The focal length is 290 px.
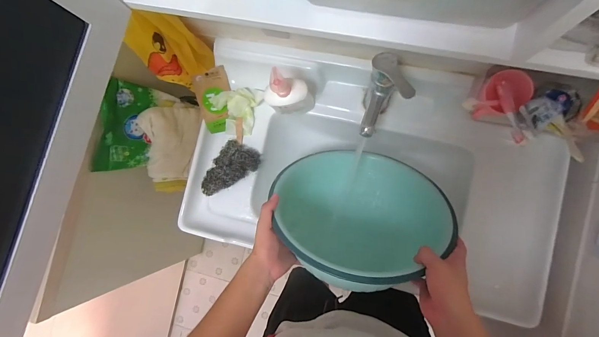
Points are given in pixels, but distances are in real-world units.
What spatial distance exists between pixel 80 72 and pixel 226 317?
0.392 metres

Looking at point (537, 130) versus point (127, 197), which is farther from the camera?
point (127, 197)

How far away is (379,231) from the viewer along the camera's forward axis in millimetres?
586

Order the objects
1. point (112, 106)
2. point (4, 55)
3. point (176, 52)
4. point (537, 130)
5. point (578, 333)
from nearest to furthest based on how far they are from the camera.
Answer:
point (4, 55)
point (537, 130)
point (578, 333)
point (176, 52)
point (112, 106)

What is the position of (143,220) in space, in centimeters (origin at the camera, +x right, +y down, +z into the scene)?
(-48.8, 16.3, 89.7)

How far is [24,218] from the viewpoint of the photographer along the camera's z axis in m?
0.355

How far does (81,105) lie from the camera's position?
1.256 ft

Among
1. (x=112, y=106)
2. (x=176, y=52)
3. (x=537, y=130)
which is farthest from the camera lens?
(x=112, y=106)

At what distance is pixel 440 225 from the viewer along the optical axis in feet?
1.784

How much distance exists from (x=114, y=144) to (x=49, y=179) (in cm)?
50.5

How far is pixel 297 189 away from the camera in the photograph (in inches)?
23.87

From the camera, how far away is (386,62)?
0.509m

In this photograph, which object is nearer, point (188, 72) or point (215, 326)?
point (215, 326)

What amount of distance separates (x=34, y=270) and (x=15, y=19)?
0.310 m

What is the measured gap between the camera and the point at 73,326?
1572 millimetres

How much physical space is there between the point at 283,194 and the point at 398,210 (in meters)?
0.239

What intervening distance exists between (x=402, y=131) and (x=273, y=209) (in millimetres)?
392

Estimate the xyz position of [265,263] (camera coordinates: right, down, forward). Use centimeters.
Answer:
(-5.7, 15.9, 48.0)

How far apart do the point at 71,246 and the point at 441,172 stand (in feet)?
3.135

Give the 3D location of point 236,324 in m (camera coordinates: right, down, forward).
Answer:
(-0.096, 0.235, 0.434)

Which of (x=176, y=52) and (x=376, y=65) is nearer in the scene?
(x=376, y=65)

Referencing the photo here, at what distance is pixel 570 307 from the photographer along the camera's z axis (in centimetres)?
53.2

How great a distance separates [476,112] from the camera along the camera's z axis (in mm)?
551
